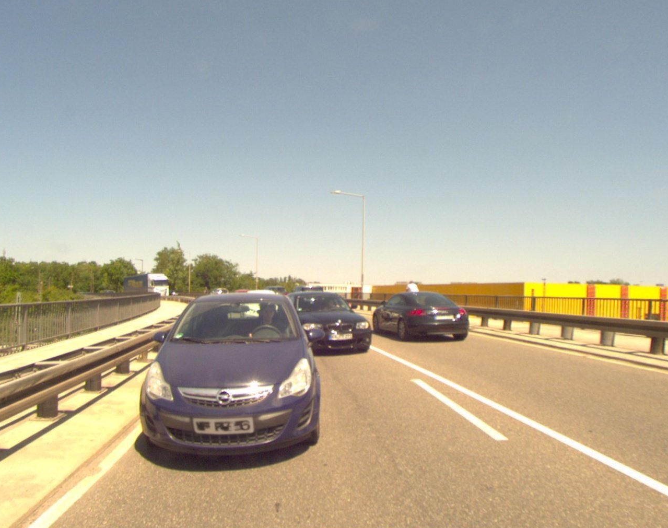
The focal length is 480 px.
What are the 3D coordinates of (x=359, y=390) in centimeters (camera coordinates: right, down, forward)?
(39, 202, 747)

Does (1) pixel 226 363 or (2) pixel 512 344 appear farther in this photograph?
(2) pixel 512 344

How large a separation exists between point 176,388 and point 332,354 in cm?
769

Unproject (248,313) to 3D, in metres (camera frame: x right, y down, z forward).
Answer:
(-1.02, 0.59, 5.48)

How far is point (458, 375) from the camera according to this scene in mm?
8711

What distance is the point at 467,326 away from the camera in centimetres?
1187

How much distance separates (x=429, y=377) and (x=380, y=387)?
123 centimetres

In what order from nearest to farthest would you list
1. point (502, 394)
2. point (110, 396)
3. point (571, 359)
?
point (110, 396), point (502, 394), point (571, 359)

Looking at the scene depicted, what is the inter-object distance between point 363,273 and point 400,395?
30.0 m

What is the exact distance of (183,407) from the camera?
12.1ft

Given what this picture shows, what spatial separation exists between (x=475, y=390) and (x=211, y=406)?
4904 mm

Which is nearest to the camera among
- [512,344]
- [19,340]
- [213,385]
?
[213,385]

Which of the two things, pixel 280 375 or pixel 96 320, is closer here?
pixel 280 375

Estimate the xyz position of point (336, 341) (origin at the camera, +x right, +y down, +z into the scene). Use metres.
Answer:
(0.02, 1.73, 10.46)

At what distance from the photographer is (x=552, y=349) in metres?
11.5

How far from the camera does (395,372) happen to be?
29.6 feet

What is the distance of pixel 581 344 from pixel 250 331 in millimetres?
9181

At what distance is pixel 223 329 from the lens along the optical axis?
241 inches

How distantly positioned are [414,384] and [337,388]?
51.2 inches

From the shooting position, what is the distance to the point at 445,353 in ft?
37.5

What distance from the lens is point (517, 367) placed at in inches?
369

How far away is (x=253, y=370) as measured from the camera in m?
4.29

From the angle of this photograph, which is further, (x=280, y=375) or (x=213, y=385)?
(x=280, y=375)
